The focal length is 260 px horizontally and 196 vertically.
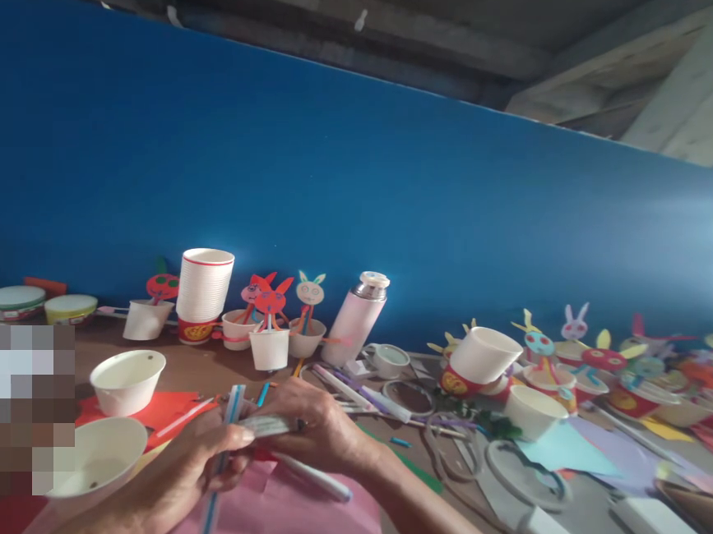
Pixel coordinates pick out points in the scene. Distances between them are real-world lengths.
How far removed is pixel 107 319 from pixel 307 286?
0.36 m

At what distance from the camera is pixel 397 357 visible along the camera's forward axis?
1.676 feet

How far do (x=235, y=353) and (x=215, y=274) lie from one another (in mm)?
201

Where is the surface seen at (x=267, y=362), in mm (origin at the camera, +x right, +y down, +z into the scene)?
(-145, 203, 406)

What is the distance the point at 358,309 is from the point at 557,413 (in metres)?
0.34

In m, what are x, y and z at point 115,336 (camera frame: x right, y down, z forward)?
(-0.413, 0.160, 0.394)

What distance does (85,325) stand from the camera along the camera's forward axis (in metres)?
0.38

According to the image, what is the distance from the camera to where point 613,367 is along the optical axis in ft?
1.79

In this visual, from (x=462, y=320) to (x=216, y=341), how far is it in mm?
496

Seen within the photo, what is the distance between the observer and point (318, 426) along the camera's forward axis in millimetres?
235

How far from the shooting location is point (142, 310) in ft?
1.22

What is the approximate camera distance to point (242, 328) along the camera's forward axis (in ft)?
1.41

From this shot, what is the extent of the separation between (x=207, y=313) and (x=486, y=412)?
509 millimetres

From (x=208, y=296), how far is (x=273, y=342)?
145mm

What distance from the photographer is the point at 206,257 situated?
0.37 metres

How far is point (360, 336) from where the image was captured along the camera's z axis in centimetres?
45.7

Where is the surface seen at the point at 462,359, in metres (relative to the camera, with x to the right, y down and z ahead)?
(0.173, 0.204, 0.470)

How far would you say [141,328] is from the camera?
37.6cm
